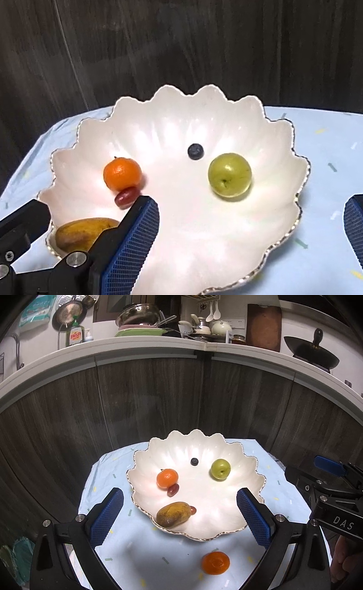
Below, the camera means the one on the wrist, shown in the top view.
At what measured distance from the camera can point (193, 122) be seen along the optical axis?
393mm

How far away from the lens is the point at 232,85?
0.643 m

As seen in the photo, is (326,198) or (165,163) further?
(165,163)

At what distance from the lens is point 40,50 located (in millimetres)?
463

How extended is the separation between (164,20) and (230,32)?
5.66 inches

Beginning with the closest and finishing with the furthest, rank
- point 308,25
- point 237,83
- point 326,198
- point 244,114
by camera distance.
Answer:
point 326,198, point 244,114, point 308,25, point 237,83

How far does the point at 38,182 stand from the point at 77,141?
10.4cm

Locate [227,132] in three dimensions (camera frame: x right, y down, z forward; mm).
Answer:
(59, -19, 373)

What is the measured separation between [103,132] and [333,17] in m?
0.412

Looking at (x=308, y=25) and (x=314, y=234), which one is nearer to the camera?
(x=314, y=234)

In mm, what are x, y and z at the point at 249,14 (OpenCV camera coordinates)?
(131, -270, 545)

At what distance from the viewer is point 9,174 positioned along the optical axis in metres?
0.591

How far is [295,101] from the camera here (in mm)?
638

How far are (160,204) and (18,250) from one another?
0.229m

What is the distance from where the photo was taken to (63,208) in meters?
0.307

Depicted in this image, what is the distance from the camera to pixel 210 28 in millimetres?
543

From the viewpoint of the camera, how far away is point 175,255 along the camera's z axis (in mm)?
288

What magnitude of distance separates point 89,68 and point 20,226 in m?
0.442

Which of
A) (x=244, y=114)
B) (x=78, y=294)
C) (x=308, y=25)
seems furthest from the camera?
(x=308, y=25)

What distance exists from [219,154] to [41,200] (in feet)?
0.734

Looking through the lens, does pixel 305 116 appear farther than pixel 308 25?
No

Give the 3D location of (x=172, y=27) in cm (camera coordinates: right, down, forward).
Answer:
(-2.3, -22.1, 51.8)

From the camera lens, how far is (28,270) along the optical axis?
29.8 centimetres
